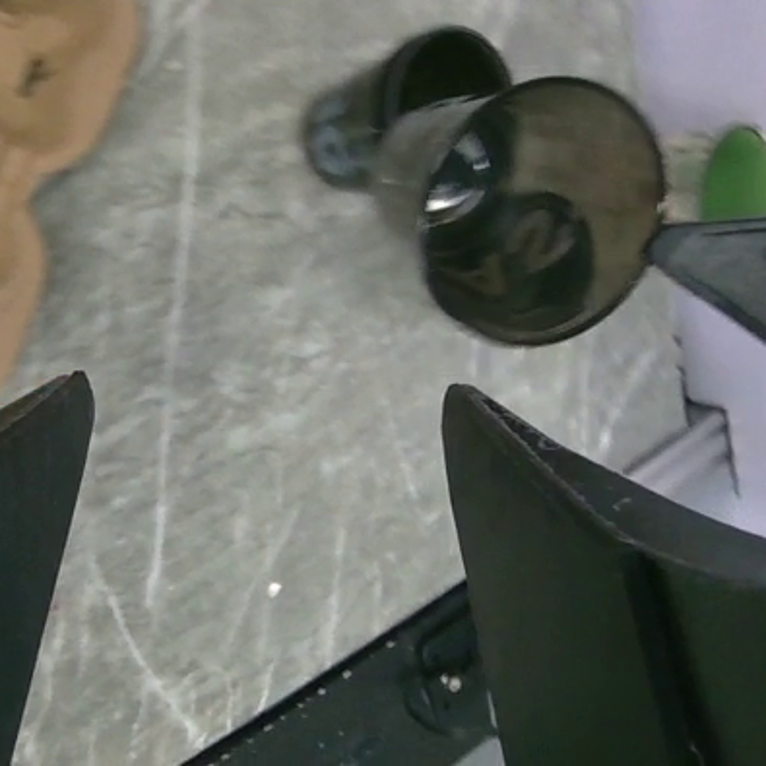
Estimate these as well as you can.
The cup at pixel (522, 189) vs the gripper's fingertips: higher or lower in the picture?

higher

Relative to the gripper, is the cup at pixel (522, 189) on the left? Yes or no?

no

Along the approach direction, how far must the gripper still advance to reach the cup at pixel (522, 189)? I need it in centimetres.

14.1 centimetres

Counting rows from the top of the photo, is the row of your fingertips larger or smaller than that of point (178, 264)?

larger

